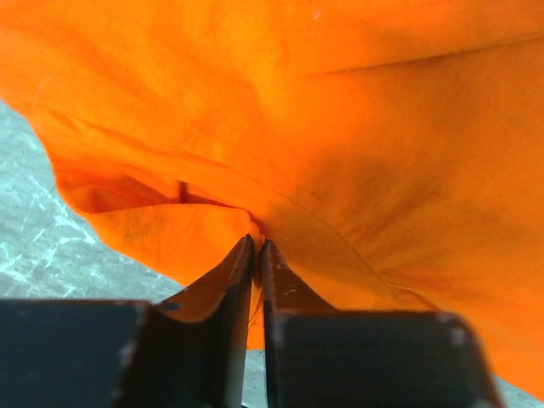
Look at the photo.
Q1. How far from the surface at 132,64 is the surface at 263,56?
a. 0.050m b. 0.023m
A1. a

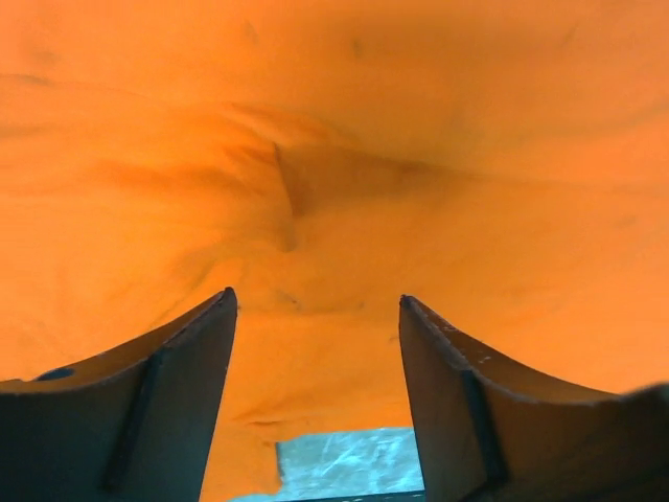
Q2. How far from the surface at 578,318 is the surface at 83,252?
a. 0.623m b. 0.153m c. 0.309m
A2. c

